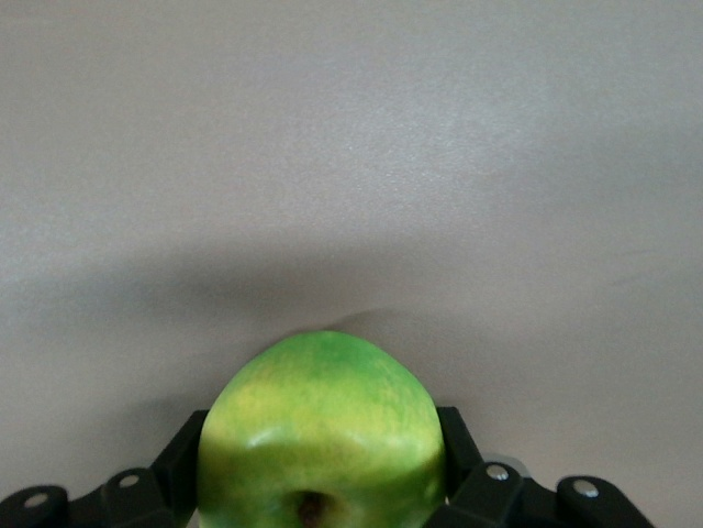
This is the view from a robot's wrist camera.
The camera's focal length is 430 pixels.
Operator: Point to the apple.
Robot: (322, 424)
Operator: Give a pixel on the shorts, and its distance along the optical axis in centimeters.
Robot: I can't find the shorts in this picture.
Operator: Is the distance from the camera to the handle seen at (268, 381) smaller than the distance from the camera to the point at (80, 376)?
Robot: I can't tell, because I don't see any handle.
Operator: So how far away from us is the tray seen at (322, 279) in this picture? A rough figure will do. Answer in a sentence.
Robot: I can't find the tray in this picture.
